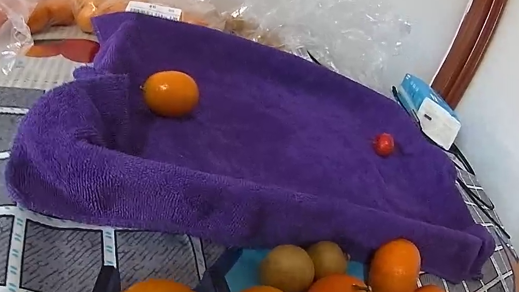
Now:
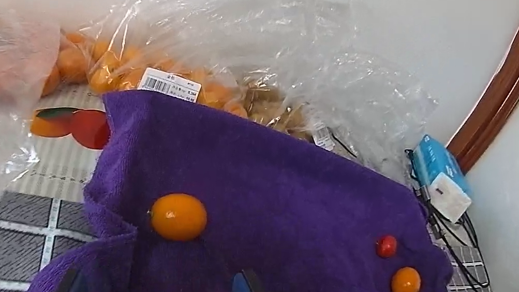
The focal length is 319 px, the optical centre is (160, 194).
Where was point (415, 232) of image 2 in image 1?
[410, 136]
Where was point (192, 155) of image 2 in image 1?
[179, 61]
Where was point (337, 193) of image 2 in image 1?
[325, 101]
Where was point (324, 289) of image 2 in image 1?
[329, 170]
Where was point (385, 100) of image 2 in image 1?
[359, 26]
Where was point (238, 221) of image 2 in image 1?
[231, 109]
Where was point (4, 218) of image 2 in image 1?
out of view
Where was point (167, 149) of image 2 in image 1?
[154, 53]
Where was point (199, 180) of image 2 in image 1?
hidden
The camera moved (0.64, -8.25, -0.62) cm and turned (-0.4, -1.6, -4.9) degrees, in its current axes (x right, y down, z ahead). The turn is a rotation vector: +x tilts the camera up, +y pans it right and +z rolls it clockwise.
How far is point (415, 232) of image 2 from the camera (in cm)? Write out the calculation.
Match in image 1: (410, 136)
Lens distortion: too large to triangulate
Depth by eye ≈ 26.7 cm
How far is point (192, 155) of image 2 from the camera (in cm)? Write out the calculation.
Match in image 1: (179, 61)
Lens distortion: too large to triangulate
Depth by eye ≈ 26.5 cm
